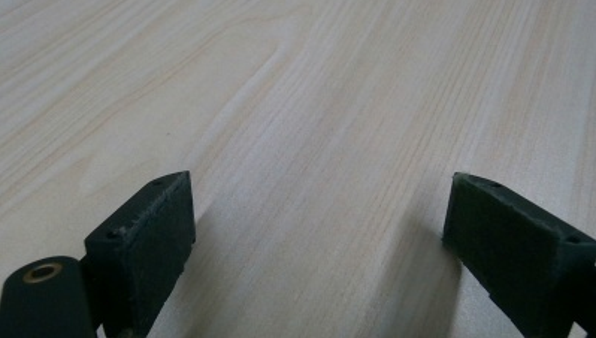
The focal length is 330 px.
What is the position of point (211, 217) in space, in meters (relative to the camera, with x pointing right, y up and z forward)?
(-0.028, -0.016, 0.105)

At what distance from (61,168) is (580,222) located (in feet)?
0.58

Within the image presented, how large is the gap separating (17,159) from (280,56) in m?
0.11

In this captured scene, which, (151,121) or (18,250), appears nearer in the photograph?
(18,250)

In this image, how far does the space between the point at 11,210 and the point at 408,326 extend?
0.429ft

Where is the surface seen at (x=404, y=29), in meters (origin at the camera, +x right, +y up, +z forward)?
(0.049, 0.065, 0.152)

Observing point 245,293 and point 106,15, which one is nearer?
point 245,293

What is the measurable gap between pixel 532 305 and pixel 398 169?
58 mm

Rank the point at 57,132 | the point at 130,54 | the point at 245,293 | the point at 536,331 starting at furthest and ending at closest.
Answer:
the point at 130,54
the point at 57,132
the point at 245,293
the point at 536,331

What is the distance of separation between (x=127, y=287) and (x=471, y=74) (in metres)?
0.15

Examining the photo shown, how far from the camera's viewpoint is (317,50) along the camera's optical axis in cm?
14.4

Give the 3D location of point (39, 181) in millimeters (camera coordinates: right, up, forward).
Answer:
(-90, -4, 110)

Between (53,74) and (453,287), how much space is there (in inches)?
6.75

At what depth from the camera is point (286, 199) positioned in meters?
0.11

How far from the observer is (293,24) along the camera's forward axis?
0.497ft

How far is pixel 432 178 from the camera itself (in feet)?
0.37

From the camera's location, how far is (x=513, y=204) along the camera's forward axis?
7.0 centimetres

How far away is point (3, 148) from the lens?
0.379ft

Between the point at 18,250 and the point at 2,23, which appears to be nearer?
the point at 18,250

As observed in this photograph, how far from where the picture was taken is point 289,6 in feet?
0.52

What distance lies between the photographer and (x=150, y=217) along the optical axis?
0.219ft

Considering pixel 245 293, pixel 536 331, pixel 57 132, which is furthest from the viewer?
pixel 57 132

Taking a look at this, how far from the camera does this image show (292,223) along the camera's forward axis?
105 millimetres
